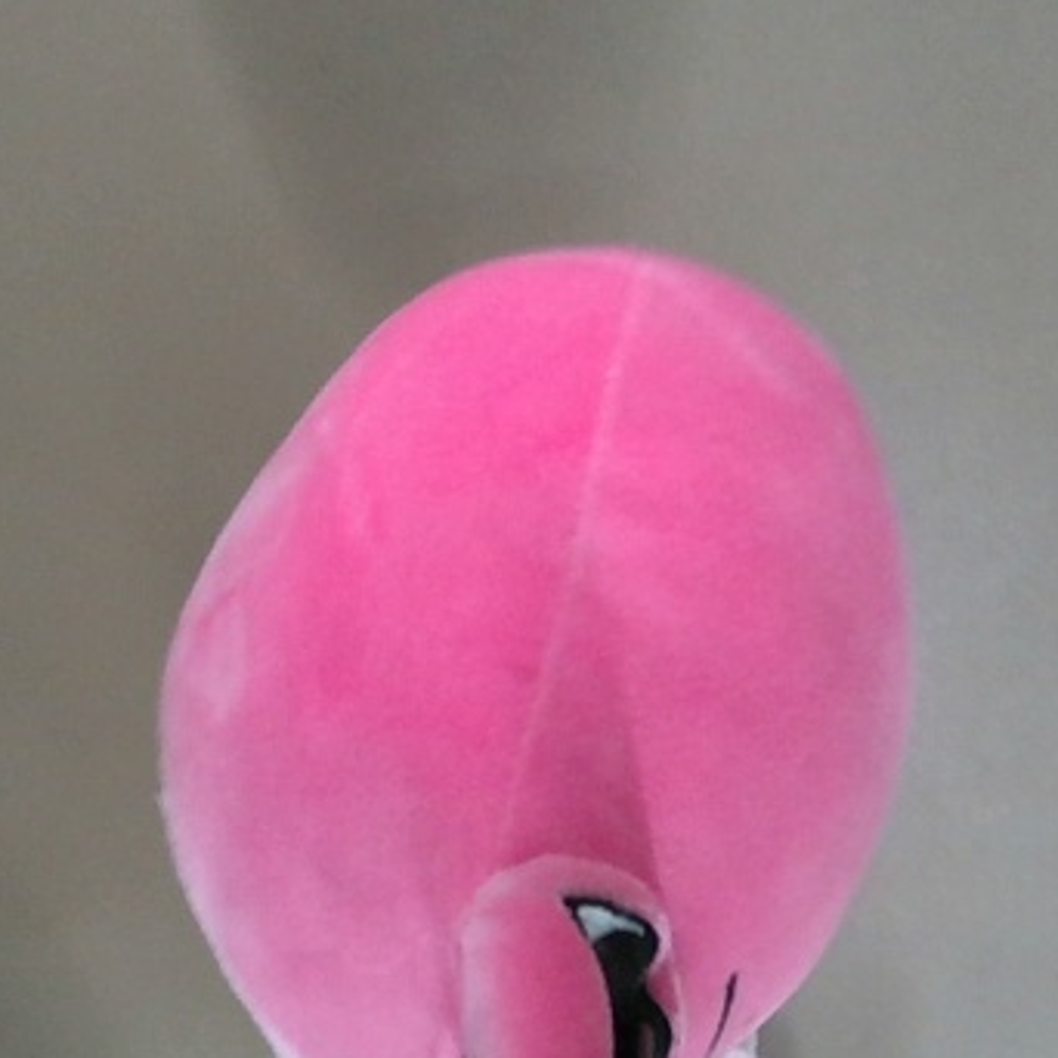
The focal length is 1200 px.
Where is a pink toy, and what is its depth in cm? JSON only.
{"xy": [546, 623], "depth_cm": 16.9}
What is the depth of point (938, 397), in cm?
46.4
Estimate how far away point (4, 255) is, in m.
0.468
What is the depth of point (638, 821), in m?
0.166
